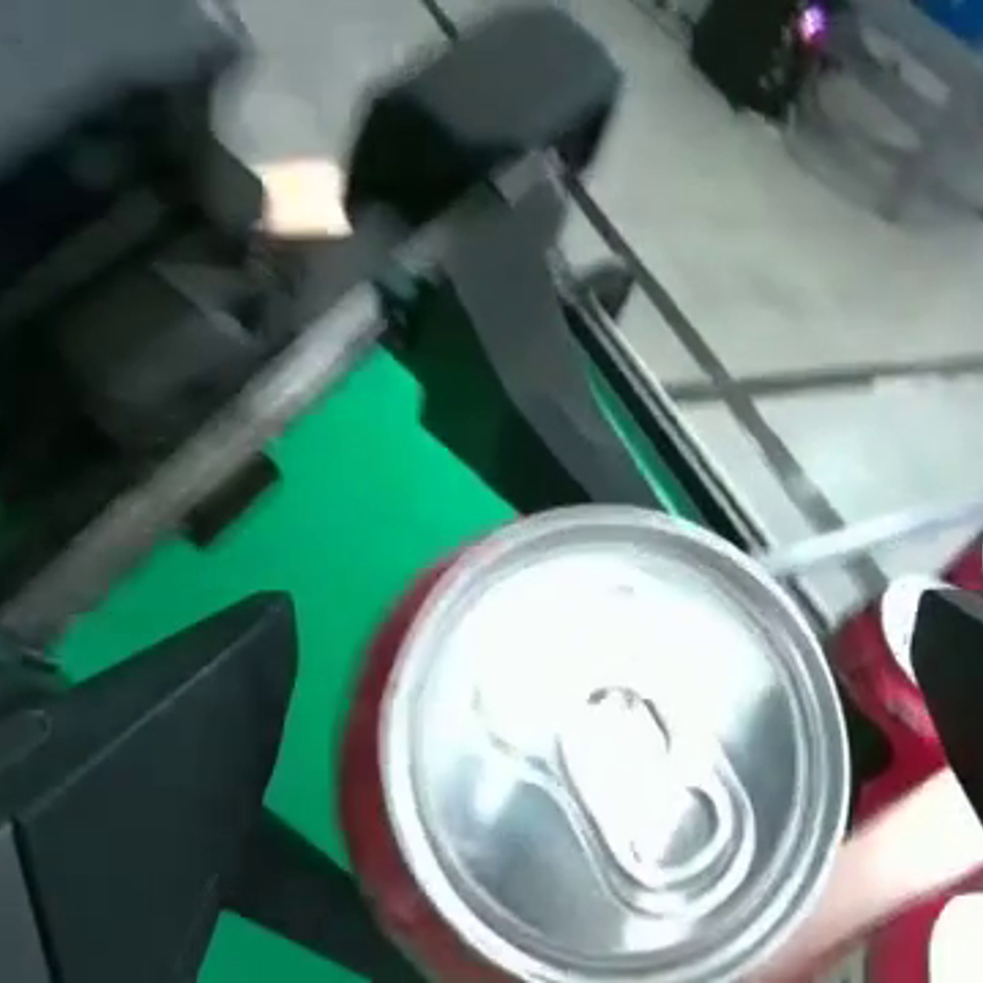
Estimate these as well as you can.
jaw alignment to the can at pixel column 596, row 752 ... Left 0.4 cm / down 0.7 cm.
